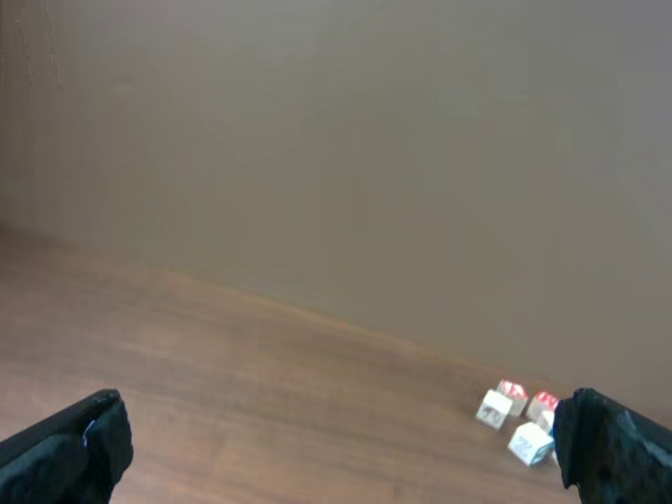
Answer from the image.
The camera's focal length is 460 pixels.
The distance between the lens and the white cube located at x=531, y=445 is 0.502 m.
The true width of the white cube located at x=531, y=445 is 0.041 m.
